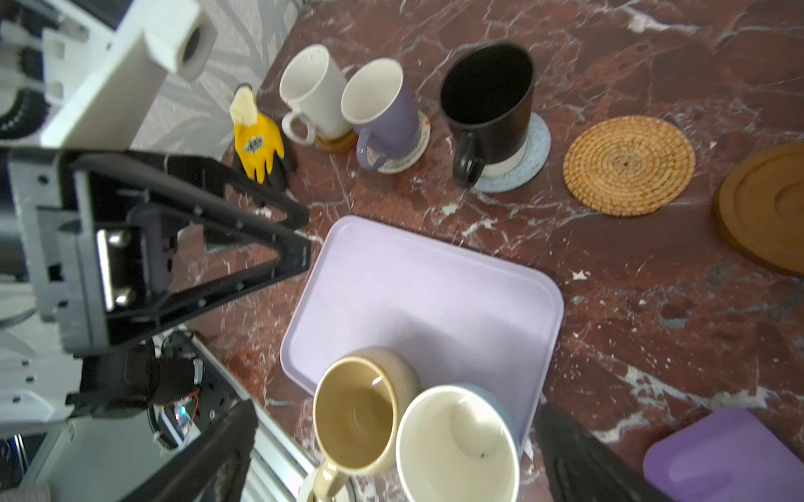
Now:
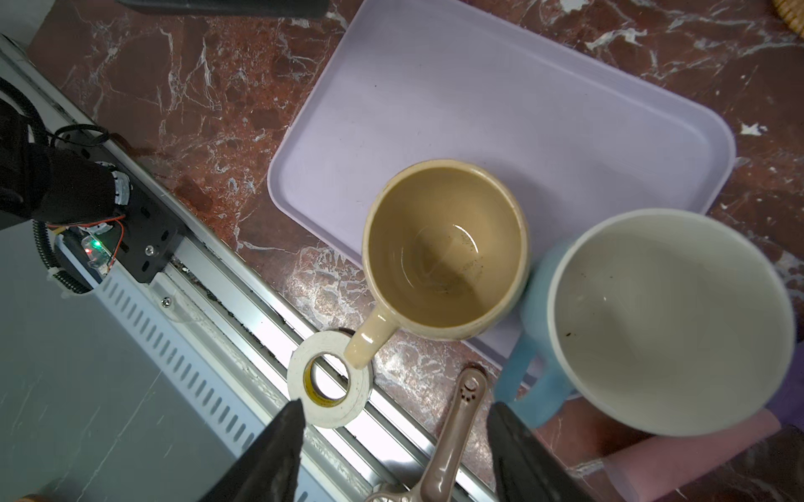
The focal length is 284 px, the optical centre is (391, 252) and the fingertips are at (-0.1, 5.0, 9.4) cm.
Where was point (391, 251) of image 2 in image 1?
[340, 407]
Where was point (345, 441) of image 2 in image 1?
out of view
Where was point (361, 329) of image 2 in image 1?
[322, 469]
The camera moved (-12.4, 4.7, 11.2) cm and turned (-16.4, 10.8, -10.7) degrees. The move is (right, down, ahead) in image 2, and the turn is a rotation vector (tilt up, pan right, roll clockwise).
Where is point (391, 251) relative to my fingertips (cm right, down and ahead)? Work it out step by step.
Match in image 1: (340, 407)
Lens distortion: small
Corrected for the turn = (340, 407) rotated by (16.4, -10.8, 10.7) degrees = (270, 304)
Parallax in x = 270 − 391 = -121 px
Pixels from centre = 270 − 391 = -121 px
Depth = (focal length × move right − pixels from centre × move ahead) ÷ parallax = (284 × (-12.4) − (-121) × 11.2) ÷ (-121) = (-3521.6 − (-1355.2)) ÷ (-121) = -2166.4 ÷ (-121) = 17.9 cm
Right of the camera = (x − centre x) × depth ÷ focal length = (391 − 391) × 17.9 ÷ 284 = 0.0 cm
Down from the camera = (y − centre y) × depth ÷ focal length = (251 − 252) × 17.9 ÷ 284 = -0.1 cm
From the fingertips = (right, down, depth) − fingertips = (0.0, -0.1, 17.9) − (-0.1, 5.0, 9.4) = (0.1, -5.1, 8.5) cm
Between the fingers? no
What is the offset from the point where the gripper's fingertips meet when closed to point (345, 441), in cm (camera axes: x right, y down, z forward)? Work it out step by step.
Match in image 1: out of view, so can't triangulate
Depth by eye ≈ 23.7 cm
Right of the camera ≈ -3.8 cm
Down from the camera ≈ 14.8 cm
From the fingertips = (right, down, depth) − fingertips = (-3.8, 14.8, 23.7) − (-0.1, 5.0, 9.4) = (-3.7, 9.8, 14.3) cm
Between the fingers? no
